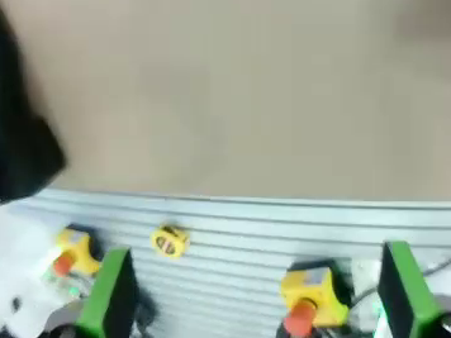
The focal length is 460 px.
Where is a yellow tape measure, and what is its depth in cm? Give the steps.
Location: (170, 241)
Edges: (157, 230), (184, 251)
Size in pixels = sqrt((184 - 157)^2 + (251 - 230)^2) = 34 px
Actual size ≈ 5.6 cm
Depth = focal length * actual size / size in pixels = 460 * 5.6 / 34 = 75.8 cm
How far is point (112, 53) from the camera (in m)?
0.434
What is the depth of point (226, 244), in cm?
70.3
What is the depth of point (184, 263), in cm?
77.7
